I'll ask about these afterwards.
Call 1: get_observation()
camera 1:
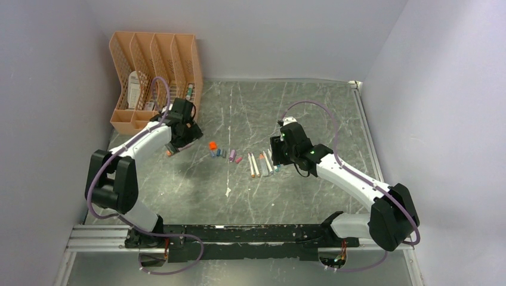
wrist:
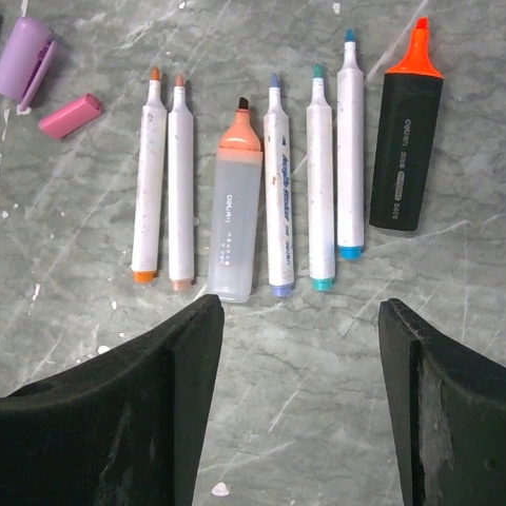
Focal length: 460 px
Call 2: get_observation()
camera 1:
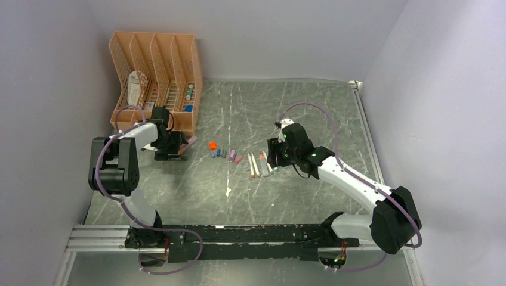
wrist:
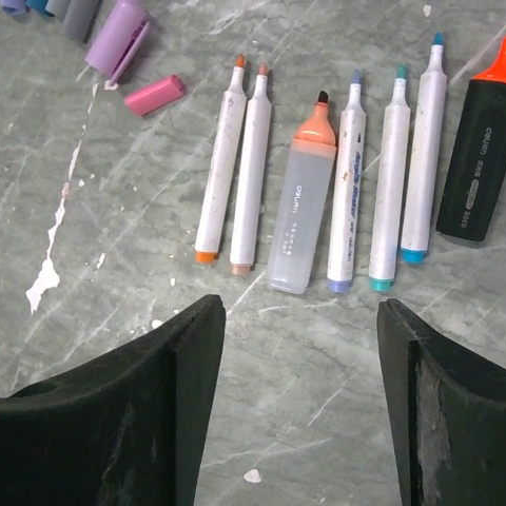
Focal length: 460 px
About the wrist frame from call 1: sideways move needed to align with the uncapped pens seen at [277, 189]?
0.6 inches to the left.
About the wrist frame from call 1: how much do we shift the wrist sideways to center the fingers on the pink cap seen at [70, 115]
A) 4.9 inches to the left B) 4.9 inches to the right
A)
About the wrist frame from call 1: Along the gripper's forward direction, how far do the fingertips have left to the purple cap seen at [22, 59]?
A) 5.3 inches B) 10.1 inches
A)
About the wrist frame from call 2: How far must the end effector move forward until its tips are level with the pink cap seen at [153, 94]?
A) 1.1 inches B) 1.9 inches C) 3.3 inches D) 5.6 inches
D)
